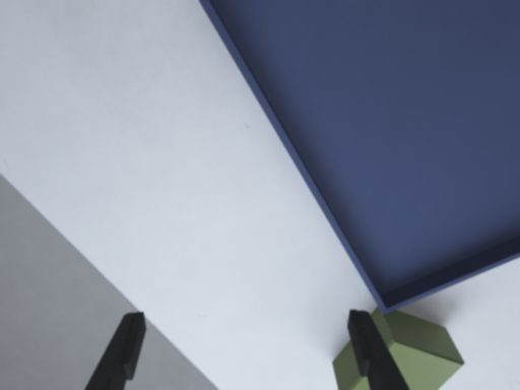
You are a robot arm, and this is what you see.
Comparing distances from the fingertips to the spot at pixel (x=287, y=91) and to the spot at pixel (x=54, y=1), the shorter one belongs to the spot at pixel (x=287, y=91).
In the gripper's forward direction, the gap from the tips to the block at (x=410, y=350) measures 3.0 cm.
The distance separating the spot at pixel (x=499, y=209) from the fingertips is 10.2 cm.
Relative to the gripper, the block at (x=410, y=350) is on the right.
